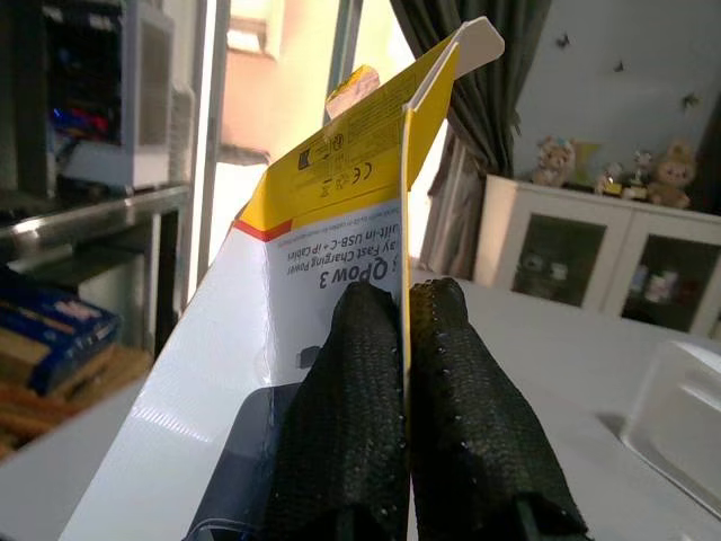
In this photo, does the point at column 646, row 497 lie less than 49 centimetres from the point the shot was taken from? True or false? true
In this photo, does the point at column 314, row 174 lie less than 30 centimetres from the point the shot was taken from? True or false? true
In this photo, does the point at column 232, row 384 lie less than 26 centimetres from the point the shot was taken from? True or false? true
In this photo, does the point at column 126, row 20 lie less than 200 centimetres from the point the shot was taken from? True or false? true
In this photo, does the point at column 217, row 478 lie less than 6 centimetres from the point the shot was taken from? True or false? false
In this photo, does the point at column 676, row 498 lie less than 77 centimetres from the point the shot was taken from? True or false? true
